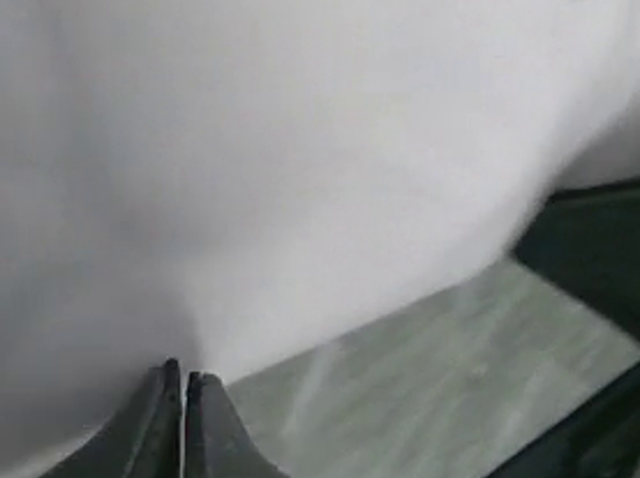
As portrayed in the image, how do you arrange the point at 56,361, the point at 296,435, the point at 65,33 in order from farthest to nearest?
the point at 296,435, the point at 56,361, the point at 65,33

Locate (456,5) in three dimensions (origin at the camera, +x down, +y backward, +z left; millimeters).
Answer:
(-43, -174, -25)

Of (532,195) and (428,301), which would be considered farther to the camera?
(428,301)

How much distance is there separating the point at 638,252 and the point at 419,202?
6.5cm

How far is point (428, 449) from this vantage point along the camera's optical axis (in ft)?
0.99

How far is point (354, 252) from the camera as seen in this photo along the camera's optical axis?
0.18m

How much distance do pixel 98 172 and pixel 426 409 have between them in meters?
0.17

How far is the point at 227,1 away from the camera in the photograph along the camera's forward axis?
0.14 metres

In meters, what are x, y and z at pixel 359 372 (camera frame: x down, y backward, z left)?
(0.036, -0.243, -0.010)

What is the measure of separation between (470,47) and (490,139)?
2.4 cm

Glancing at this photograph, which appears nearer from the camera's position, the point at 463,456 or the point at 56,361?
the point at 56,361

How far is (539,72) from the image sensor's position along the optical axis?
7.79 inches

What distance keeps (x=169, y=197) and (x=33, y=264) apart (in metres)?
0.03

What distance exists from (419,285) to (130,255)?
7.7 centimetres

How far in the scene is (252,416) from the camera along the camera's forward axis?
0.22m

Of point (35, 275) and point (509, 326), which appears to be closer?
point (35, 275)

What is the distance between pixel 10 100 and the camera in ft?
0.40

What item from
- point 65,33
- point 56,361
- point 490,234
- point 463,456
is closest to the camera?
point 65,33

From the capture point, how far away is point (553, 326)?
315mm

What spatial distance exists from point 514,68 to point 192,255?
0.261 ft

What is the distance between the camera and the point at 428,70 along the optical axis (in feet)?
0.58

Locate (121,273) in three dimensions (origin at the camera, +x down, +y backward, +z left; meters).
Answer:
(0.006, -0.150, 0.034)

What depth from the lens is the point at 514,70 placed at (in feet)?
0.63
